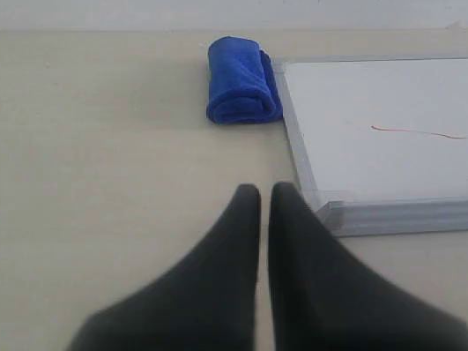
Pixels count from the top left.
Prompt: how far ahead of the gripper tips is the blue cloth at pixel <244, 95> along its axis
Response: About 32.6 centimeters

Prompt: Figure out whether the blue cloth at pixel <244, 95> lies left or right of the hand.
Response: Left

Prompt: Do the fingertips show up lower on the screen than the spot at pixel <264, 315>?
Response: No

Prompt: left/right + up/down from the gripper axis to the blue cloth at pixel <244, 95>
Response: Left 2.5 centimeters, down 6.2 centimeters

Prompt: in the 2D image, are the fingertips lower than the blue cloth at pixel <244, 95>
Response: Yes

